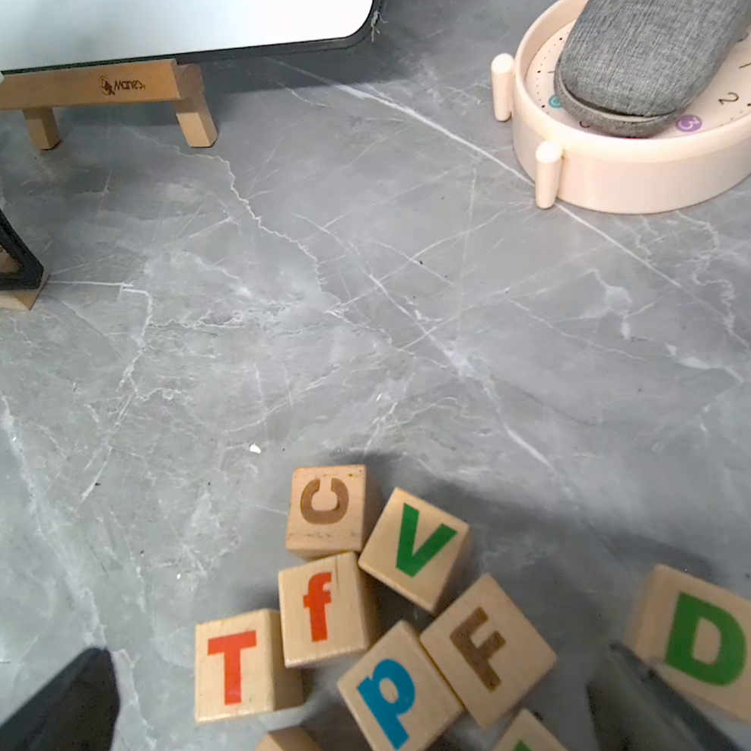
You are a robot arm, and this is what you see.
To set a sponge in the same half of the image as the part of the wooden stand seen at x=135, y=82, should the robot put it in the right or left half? left
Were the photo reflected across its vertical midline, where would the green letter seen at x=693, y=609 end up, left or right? left
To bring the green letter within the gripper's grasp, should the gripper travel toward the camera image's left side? no
